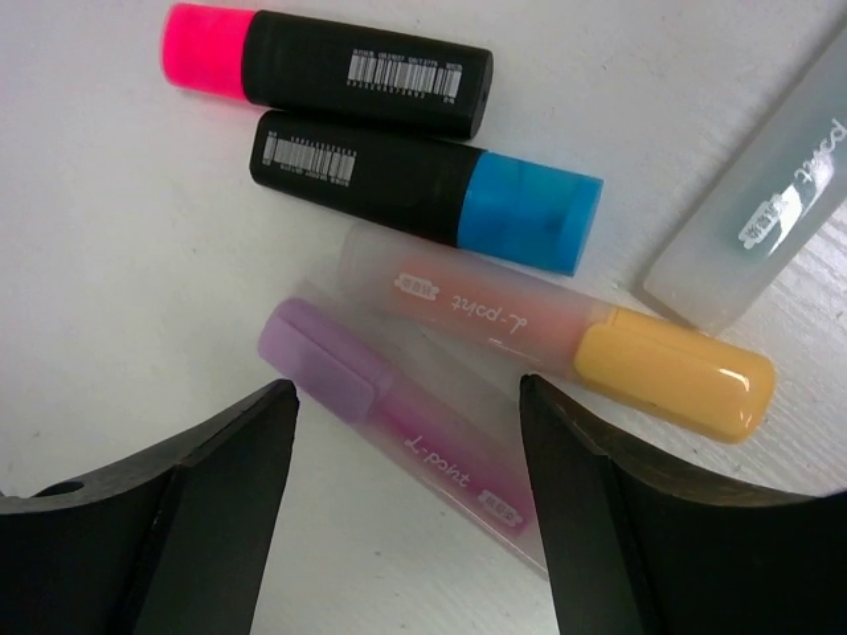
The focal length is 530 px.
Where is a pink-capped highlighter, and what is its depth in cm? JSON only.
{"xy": [418, 430], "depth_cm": 15.1}
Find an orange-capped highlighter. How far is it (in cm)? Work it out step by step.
Pixel: (657, 367)
Edge pixels: (342, 253), (765, 407)
Span in the image = √((765 − 342)² + (407 − 253)²) = 450 px
Actual span ≈ 11.6 cm
Depth = focal length × actual span ÷ span in the image = 530 × 11.6 ÷ 450 = 13.7 cm
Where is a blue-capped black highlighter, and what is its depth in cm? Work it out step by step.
Pixel: (454, 195)
Edge pixels: (410, 233), (434, 141)
Span in the image = √((434 − 410)² + (233 − 141)²) = 95 px
Actual span ≈ 2.5 cm
Depth = focal length × actual span ÷ span in the image = 530 × 2.5 ÷ 95 = 13.9 cm
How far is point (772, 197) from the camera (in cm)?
12.3
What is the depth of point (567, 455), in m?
0.100
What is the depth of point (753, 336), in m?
0.131
